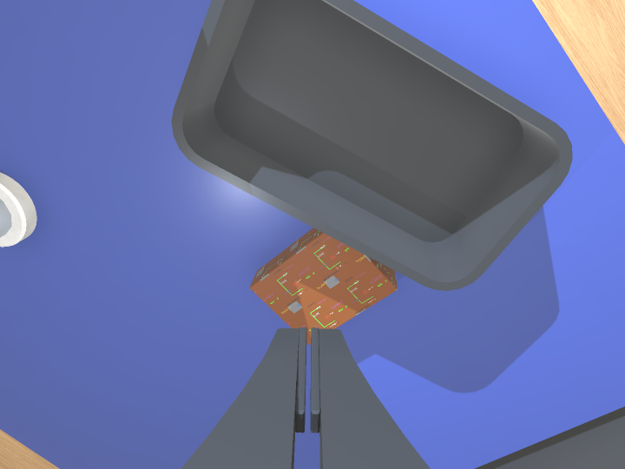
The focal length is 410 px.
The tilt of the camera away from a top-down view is 27°.
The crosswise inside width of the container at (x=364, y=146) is 14.6 centimetres.
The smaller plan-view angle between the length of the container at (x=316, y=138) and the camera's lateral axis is 28°.
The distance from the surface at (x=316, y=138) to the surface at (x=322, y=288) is 15.6 centimetres.
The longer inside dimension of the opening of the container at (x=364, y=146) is 27.3 centimetres.
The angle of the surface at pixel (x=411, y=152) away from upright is 90°.
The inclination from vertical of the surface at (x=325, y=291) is 90°.
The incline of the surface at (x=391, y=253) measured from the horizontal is 89°.
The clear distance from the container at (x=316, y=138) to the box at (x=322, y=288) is 0.6 centimetres.
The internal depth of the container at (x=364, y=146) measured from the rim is 7.8 centimetres.
